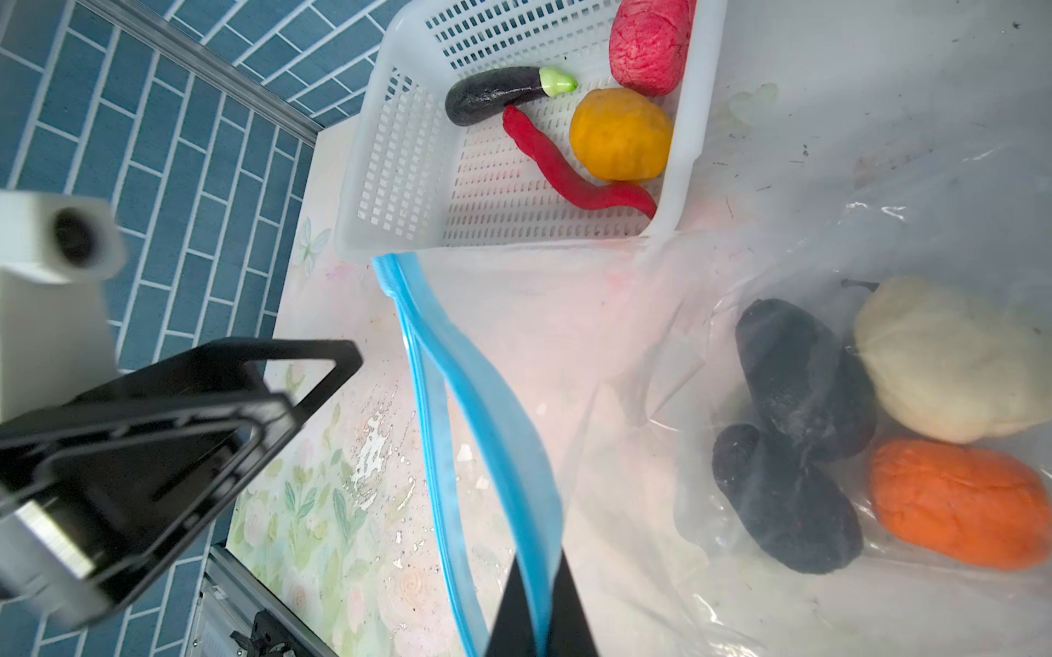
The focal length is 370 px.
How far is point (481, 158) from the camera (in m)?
0.441
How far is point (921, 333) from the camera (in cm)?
18.3
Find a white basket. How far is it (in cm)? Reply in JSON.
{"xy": [440, 183], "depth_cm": 45.2}
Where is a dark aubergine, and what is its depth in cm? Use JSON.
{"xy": [798, 516], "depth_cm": 21.6}
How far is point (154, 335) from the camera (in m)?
0.564
